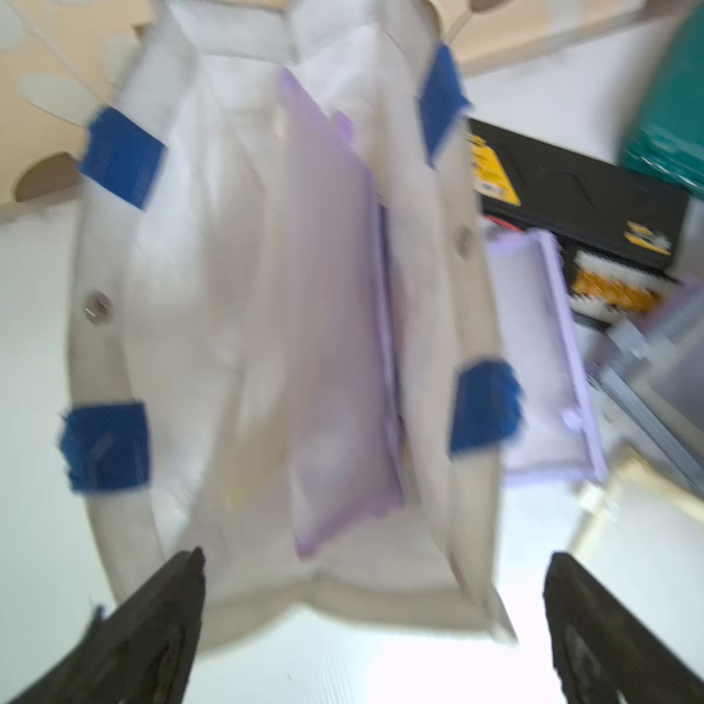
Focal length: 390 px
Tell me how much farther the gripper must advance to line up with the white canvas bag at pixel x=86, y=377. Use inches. 3.6 in.
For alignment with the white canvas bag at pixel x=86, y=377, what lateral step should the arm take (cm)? Left: 13.0 cm.
